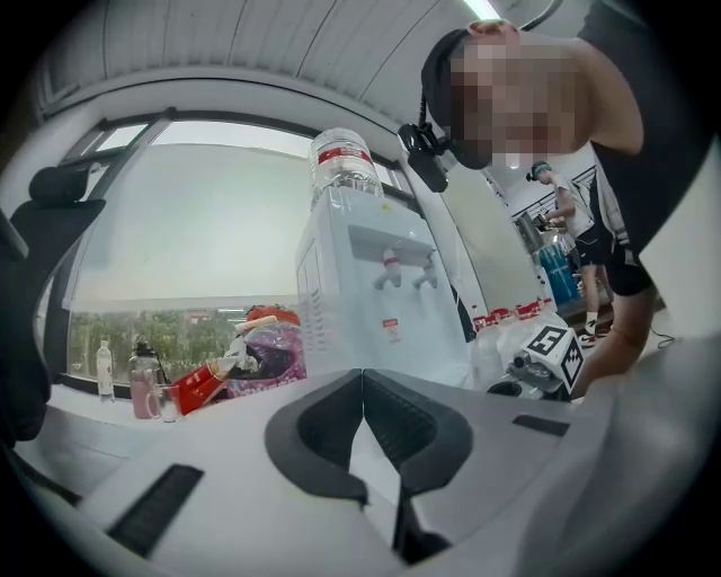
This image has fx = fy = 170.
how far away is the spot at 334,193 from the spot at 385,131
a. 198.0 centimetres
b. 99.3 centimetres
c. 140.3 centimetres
a
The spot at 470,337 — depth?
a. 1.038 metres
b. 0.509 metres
a
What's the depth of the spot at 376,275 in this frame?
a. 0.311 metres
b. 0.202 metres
a
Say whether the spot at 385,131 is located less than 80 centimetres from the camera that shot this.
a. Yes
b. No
b
